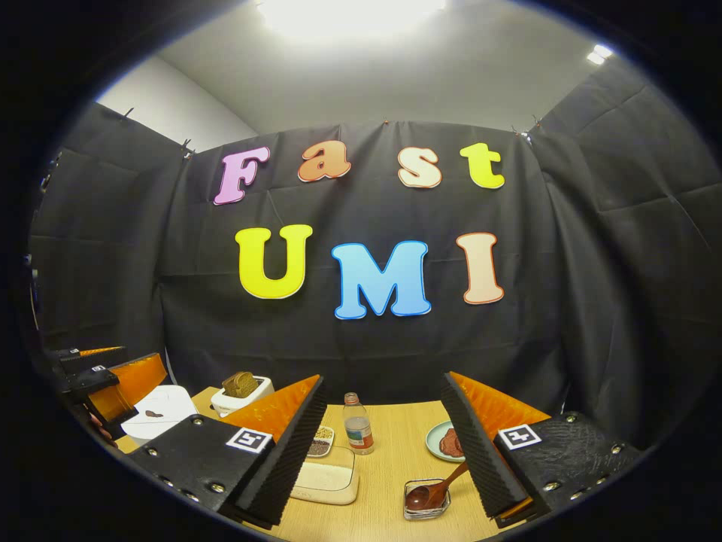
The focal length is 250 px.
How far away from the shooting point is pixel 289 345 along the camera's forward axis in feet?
2.874

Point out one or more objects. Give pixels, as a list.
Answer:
- wooden spoon (435, 493)

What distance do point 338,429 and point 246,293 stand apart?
67.9cm

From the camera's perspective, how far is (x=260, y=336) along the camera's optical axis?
0.890 m

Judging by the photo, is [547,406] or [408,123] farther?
[408,123]

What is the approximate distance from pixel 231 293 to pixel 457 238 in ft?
3.155

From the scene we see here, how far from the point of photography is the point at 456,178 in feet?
3.063

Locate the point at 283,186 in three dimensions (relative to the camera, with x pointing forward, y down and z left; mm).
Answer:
(997, -429, 356)

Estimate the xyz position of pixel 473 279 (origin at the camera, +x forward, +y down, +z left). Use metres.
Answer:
(0.846, 0.036, -0.421)

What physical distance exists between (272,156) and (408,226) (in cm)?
78.1

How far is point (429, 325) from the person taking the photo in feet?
2.749

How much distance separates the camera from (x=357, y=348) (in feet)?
2.789

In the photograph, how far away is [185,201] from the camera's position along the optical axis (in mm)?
909

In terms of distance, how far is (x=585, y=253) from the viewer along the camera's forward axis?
0.651 m

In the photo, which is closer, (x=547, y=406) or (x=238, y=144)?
(x=547, y=406)

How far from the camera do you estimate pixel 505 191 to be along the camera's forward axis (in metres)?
0.897

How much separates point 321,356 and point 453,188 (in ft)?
3.067
